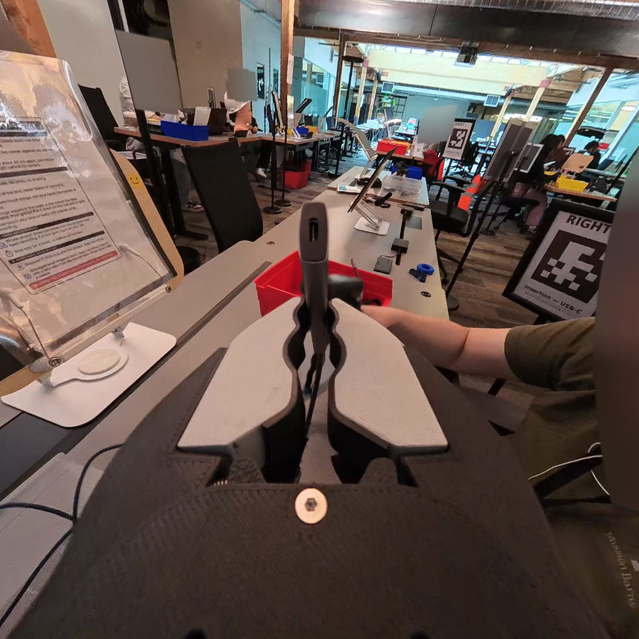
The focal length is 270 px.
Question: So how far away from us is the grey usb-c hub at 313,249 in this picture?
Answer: 90 millimetres

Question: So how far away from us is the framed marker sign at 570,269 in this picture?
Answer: 728 millimetres

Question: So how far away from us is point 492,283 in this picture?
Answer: 2612 millimetres

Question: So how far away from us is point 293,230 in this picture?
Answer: 1258 millimetres

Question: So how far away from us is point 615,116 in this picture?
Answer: 4744 millimetres

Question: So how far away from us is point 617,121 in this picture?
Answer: 4730 millimetres

